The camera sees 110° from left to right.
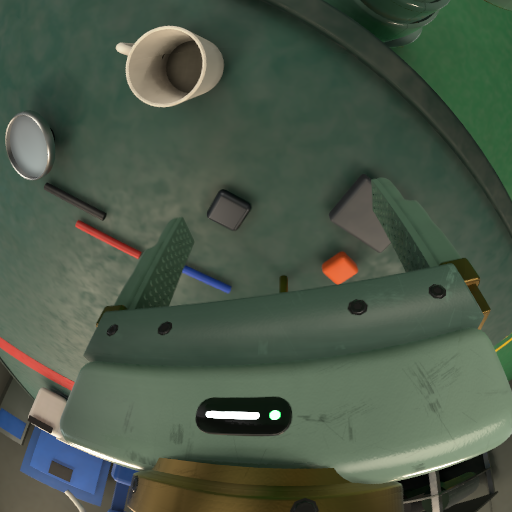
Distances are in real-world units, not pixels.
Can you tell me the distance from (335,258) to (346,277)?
4.4 centimetres

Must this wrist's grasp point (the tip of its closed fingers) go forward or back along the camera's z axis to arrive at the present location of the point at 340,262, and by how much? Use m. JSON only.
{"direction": "forward", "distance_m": 0.290}

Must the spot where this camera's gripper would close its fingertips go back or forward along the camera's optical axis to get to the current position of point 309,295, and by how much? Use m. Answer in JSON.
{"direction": "back", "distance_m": 0.085}

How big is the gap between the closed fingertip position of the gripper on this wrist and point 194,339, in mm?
102

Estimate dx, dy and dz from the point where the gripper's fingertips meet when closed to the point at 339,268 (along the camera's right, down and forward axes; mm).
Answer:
(134, 47, 298)

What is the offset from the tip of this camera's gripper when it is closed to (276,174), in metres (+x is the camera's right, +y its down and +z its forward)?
(0.018, -0.094, 0.226)

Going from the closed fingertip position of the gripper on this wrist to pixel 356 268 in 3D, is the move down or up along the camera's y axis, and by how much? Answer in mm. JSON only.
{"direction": "down", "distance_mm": 48}

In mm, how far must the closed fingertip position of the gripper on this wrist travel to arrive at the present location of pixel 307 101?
242

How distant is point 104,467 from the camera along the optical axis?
3.010 meters

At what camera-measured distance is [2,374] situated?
3.236 meters

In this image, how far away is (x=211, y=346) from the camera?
0.197 ft

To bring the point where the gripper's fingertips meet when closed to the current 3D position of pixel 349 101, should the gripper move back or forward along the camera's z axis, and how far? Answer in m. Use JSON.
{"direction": "forward", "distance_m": 0.148}

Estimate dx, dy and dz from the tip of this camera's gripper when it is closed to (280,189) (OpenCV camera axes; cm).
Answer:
(2.5, -7.5, 24.1)

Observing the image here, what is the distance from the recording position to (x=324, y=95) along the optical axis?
297 mm

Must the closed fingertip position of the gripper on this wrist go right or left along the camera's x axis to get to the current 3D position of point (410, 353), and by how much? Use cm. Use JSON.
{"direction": "right", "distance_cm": 1.9}

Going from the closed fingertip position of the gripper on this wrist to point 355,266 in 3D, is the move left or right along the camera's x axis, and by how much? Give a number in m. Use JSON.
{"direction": "right", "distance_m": 0.165}

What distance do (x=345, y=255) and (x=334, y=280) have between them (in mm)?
54

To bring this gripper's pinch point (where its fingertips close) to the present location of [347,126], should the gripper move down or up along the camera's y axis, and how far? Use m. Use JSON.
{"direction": "up", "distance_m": 0.152}

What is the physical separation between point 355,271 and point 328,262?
0.052 meters

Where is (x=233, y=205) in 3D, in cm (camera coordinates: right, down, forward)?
(-3.4, -7.6, 39.4)
